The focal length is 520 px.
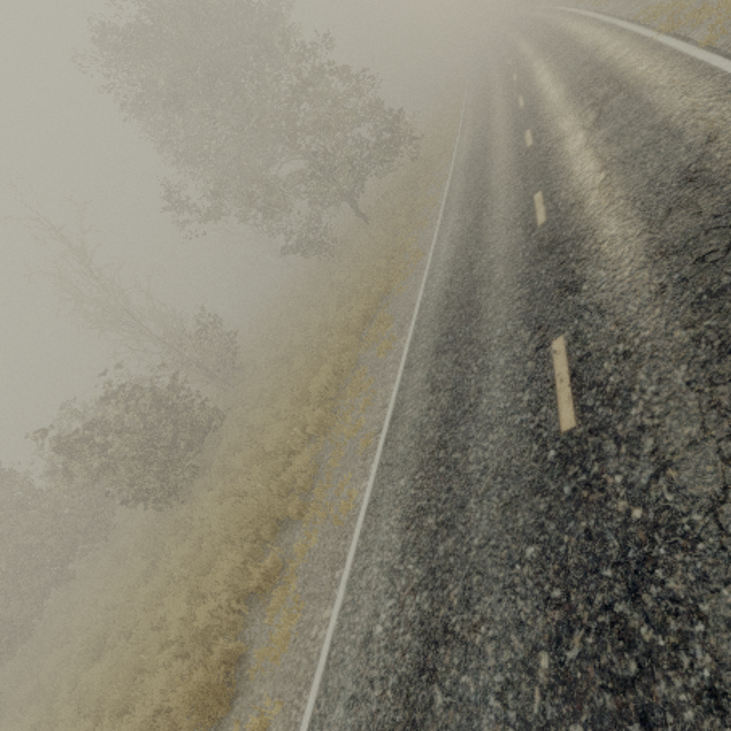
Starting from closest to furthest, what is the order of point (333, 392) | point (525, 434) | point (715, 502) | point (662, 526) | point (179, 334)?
point (715, 502) → point (662, 526) → point (525, 434) → point (333, 392) → point (179, 334)

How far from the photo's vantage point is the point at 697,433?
387 centimetres

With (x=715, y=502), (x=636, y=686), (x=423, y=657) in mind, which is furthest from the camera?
(x=423, y=657)

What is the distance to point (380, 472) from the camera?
8.08 metres

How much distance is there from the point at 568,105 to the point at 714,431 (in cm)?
1122

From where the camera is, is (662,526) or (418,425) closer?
(662,526)

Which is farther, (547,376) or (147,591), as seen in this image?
(147,591)

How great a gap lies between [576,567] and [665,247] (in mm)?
3736

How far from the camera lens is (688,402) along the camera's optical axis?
4.10 m

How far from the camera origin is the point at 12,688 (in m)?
19.8

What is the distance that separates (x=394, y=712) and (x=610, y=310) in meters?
4.49

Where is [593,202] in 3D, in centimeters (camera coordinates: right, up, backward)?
(364, 262, -767)

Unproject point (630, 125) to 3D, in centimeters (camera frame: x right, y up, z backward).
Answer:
(478, 435, -844)

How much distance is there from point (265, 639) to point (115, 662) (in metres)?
6.70

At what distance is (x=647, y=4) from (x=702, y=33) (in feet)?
20.2

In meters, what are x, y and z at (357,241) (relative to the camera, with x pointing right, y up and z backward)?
(-0.34, 6.75, -27.14)

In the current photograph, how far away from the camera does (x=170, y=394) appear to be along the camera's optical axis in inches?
771

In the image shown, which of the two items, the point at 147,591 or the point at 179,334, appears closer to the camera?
the point at 147,591

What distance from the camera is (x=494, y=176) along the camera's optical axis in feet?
43.4

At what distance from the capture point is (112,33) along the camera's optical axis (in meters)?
19.6

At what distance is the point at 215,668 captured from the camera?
25.6 feet
